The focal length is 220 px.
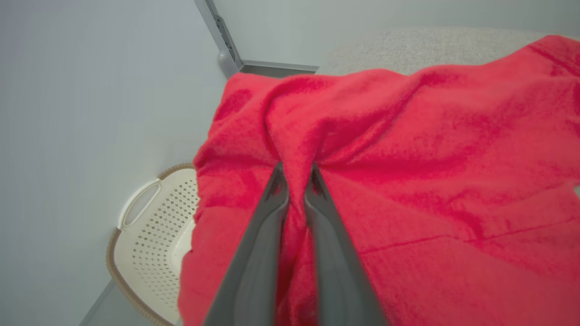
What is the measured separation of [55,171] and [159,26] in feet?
1.011

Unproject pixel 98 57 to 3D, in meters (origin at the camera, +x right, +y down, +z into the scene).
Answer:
(-0.307, -0.158, 0.342)

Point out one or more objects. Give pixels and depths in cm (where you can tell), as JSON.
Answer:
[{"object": "red garment", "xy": [408, 149]}, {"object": "cream perforated basket", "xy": [149, 240], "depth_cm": 51.5}]

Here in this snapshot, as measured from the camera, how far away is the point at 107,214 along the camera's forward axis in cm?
44.4

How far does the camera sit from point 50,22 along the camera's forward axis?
28.0cm

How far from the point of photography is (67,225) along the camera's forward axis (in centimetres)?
38.4

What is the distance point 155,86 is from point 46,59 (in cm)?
16.3

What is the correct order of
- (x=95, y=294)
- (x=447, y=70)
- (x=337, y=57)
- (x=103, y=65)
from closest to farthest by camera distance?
(x=447, y=70) → (x=337, y=57) → (x=103, y=65) → (x=95, y=294)

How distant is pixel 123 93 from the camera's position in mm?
392

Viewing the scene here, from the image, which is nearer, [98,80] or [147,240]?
[98,80]

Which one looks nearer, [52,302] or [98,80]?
[98,80]

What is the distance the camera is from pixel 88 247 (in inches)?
16.86

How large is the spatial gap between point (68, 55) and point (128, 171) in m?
0.232

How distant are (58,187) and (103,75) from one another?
205 mm

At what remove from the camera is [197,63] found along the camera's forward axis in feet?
1.635

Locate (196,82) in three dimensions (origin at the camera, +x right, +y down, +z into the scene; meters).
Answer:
(-0.217, -0.171, 0.516)

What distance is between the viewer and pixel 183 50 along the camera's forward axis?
18.12 inches

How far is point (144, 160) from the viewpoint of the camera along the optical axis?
47.5 centimetres
